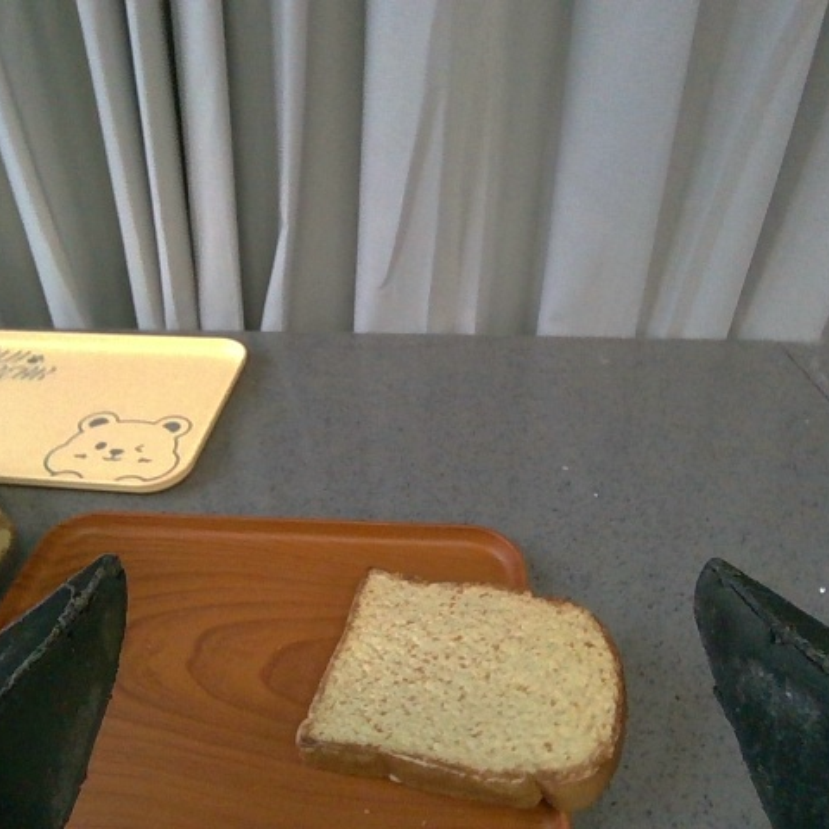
The forward offset of the wooden tray at (216, 638) from the gripper's fingertips along the gripper's pointing direction is 20 cm.
The lateral move that lines the hand up with the wooden tray at (216, 638) is 9 cm to the left.
